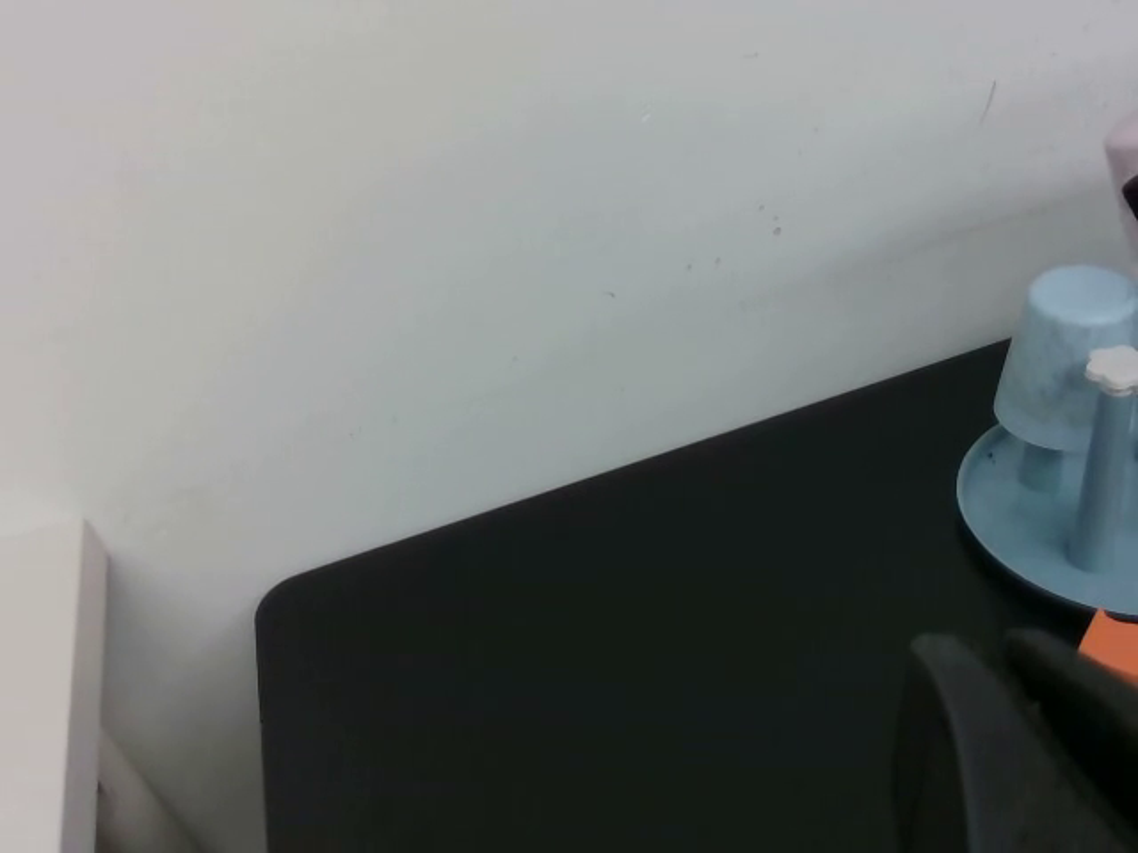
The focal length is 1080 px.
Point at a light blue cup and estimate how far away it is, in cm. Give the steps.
Pixel: (1080, 310)
Endpoints: (1037, 447), (1097, 268)
Size in the image = √((1097 − 1037)² + (447 − 268)²) = 189 px
Actual size ≈ 10.2 cm
Depth = focal length × actual size ÷ size in the image = 1080 × 10.2 ÷ 189 = 58.3 cm
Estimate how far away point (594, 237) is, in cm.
64.2
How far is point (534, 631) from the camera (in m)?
0.640
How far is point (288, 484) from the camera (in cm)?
67.6
